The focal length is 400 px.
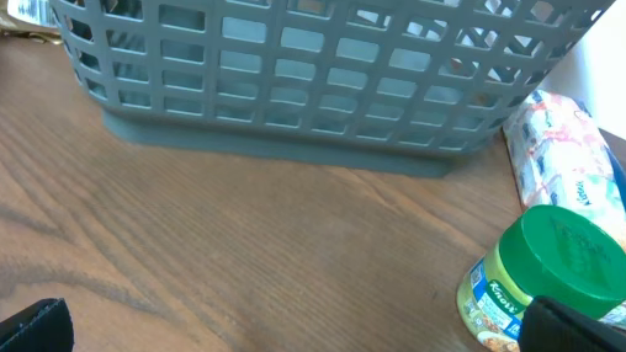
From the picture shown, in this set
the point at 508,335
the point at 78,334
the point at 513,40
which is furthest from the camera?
the point at 513,40

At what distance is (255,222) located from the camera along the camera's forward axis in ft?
0.947

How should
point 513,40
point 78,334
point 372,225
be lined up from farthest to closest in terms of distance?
point 372,225
point 513,40
point 78,334

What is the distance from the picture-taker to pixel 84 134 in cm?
31.2

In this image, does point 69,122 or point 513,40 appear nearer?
point 513,40

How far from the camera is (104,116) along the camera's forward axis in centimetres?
31.4

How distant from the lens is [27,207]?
25.5 cm

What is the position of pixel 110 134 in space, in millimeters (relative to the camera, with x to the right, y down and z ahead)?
(-164, -33, 318)

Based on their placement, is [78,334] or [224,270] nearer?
[78,334]

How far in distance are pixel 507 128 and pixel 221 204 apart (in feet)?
1.088

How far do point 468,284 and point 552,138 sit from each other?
196 mm

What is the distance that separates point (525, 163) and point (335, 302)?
24.9 cm

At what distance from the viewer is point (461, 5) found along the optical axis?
232mm

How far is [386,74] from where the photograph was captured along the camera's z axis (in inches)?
10.45

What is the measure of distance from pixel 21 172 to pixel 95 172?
0.156 ft

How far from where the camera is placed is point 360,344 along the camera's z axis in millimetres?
240

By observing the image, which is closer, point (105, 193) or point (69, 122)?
point (105, 193)

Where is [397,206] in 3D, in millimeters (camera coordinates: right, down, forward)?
(70, 25, 335)

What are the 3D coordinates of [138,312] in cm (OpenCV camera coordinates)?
(-10.0, 7.8, 22.3)

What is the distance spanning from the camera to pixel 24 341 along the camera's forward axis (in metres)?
0.074

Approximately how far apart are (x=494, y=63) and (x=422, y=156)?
0.103 m

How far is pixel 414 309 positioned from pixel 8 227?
0.266 meters

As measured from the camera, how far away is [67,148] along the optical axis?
29.7 cm
